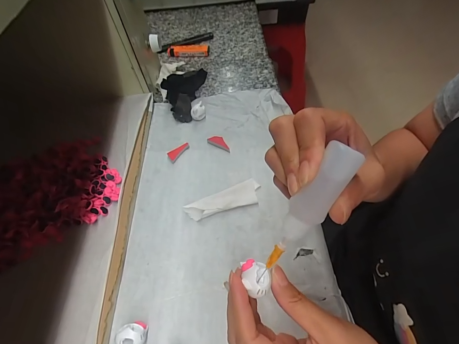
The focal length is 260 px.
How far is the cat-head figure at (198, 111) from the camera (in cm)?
39.5
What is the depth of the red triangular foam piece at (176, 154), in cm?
36.2
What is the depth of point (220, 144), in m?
0.365
